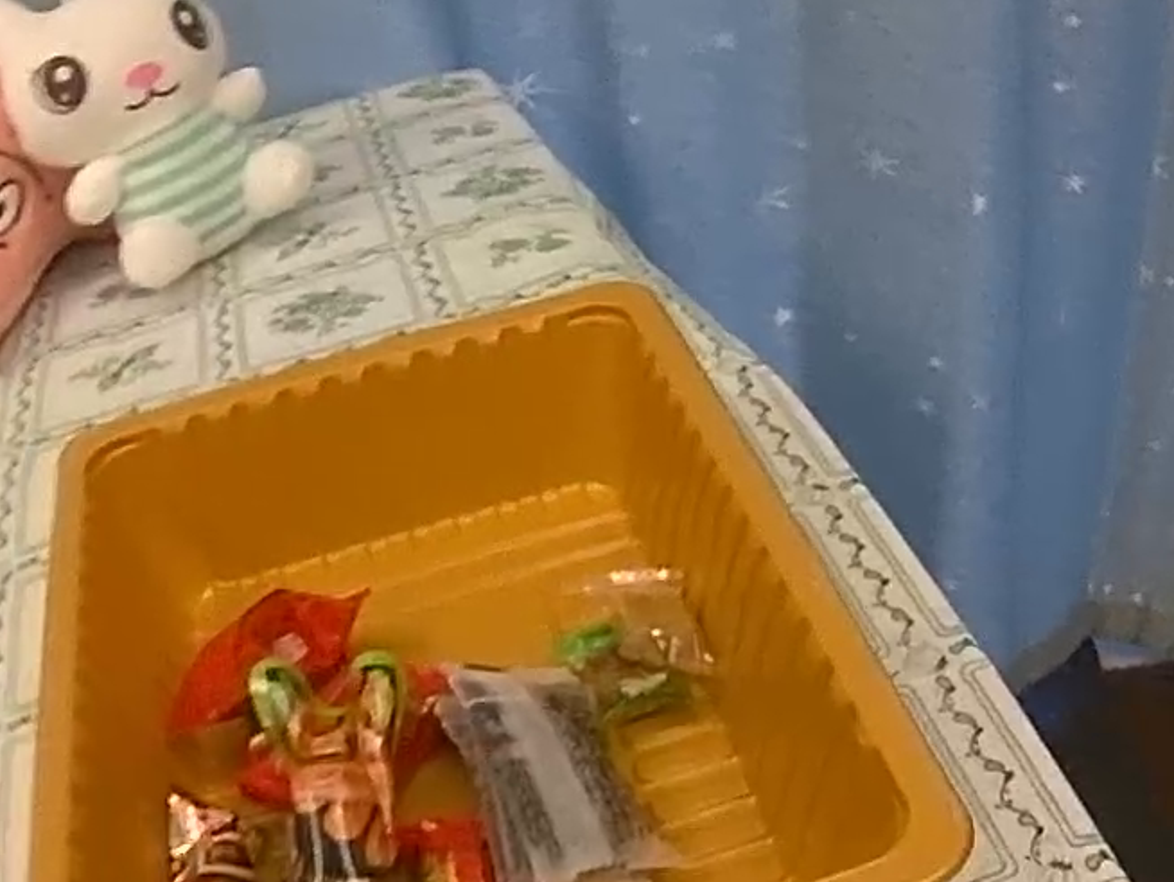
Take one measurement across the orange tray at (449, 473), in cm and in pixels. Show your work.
True span ≈ 21.2 cm
Edges: (36, 830), (827, 573)
Span in pixels = √((827 − 36)² + (830 − 573)²) = 832 px
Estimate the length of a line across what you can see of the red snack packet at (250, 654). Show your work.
True span ≈ 5.8 cm
Edges: (180, 680), (355, 616)
Span in pixels = √((355 − 180)² + (680 − 616)²) = 186 px
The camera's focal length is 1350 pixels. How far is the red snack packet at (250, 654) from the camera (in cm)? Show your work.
Distance from the camera = focal length × true span / span in pixels = 1350 × 5.8 / 186 = 42.1 cm
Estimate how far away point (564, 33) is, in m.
0.858
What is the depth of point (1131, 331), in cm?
102.6
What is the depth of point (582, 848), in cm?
33.8
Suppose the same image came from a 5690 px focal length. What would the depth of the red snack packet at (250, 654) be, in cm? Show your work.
Distance from the camera = focal length × true span / span in pixels = 5690 × 5.8 / 186 = 177.4 cm
